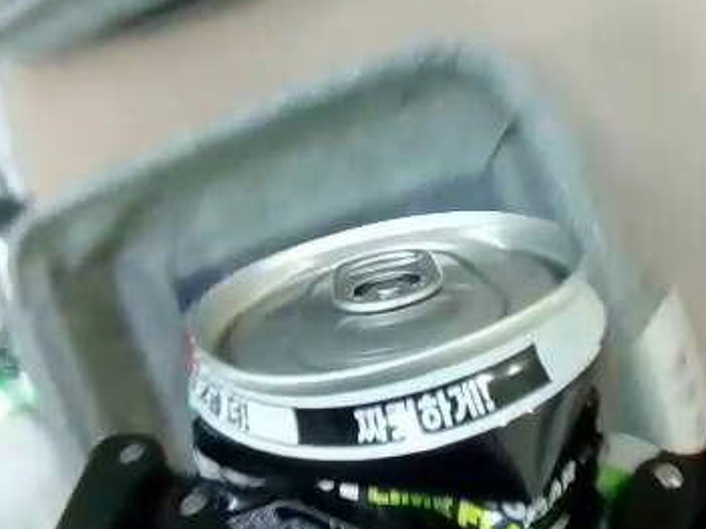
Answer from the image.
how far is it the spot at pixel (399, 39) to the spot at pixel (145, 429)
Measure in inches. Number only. 8.4
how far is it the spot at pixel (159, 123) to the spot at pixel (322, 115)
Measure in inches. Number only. 4.4
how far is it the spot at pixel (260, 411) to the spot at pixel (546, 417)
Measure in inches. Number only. 1.6
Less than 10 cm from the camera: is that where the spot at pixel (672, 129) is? no
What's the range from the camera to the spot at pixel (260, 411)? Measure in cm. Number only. 10.8
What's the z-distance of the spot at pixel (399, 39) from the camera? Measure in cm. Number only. 30.4
